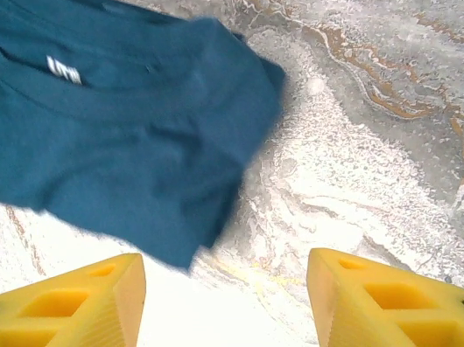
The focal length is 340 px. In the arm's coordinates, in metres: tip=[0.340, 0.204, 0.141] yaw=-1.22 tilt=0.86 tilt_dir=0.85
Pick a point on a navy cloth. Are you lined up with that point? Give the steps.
Navy cloth: pixel (122, 121)
Going straight down, the gripper lands at: (329, 249)
Offset right in the image ≈ -0.103 m
Offset up in the image ≈ 0.077 m
Image right, in the arm's axes = (cos(yaw), sin(yaw)) = (cos(-1.22), sin(-1.22)) = (0.344, -0.939)
Image up, in the arm's axes = (-sin(yaw), cos(yaw)) = (0.939, 0.344)
Move = offset right × image right + offset up × image up = -0.103 × (0.344, -0.939) + 0.077 × (0.939, 0.344) = (0.037, 0.123) m
Target = tip + move = (0.340, 0.204) + (0.037, 0.123) = (0.377, 0.327) m
Length of the move = √(0.037² + 0.123²) = 0.128 m
Lined up (within 0.02 m)? 0.128 ≥ 0.02, so no
